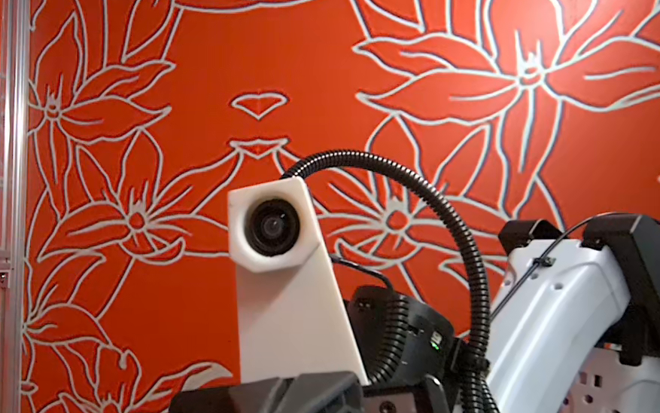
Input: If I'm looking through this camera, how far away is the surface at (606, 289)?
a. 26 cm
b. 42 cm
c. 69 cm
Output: b. 42 cm
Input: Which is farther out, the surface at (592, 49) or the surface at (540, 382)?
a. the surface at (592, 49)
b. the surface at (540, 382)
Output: a. the surface at (592, 49)
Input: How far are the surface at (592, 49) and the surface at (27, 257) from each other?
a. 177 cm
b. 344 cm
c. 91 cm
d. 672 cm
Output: c. 91 cm
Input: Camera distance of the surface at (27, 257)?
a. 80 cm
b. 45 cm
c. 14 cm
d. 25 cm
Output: a. 80 cm
